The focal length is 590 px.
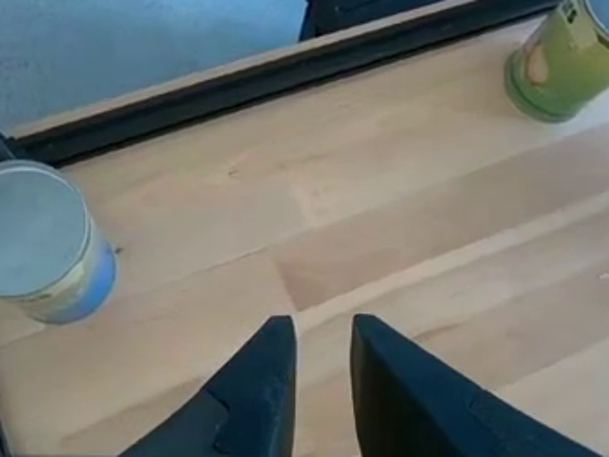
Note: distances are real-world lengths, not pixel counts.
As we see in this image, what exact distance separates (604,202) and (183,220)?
30.6cm

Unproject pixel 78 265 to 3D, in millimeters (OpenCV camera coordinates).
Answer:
(-110, 18, 276)

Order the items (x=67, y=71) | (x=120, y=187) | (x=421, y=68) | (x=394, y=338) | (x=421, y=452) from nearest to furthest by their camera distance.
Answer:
(x=421, y=452) → (x=394, y=338) → (x=120, y=187) → (x=421, y=68) → (x=67, y=71)

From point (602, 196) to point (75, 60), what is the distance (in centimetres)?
116.3

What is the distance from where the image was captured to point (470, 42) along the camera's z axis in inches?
18.38

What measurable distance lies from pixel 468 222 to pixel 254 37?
3.545ft

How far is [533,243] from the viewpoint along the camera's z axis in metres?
0.426

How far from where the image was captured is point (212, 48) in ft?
4.429

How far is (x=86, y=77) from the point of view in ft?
4.173

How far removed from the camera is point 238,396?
0.072m

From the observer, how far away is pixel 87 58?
128.6cm

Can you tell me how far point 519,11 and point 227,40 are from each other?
3.240 feet

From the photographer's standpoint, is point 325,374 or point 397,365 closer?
point 397,365

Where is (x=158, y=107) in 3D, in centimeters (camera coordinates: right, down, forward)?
(-9.9, -8.1, 39.2)

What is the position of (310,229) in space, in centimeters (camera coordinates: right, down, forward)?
(0.3, 0.1, 39.9)

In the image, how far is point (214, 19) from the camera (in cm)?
137.5

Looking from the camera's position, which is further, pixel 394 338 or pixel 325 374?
pixel 325 374

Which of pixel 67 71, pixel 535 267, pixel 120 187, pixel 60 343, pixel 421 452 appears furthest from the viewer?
pixel 67 71

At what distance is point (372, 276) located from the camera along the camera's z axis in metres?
0.397

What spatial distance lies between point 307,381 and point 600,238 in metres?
0.239

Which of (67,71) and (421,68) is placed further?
(67,71)

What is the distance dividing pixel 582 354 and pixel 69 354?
1.103ft

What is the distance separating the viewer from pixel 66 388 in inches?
13.43
